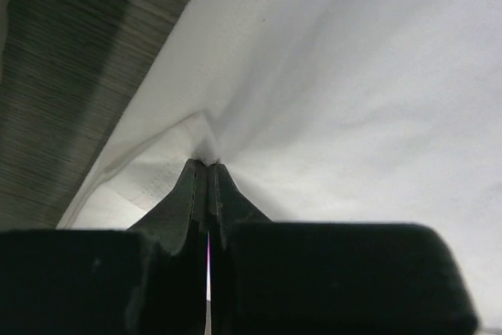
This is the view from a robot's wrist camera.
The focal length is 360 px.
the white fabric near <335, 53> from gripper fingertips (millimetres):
67
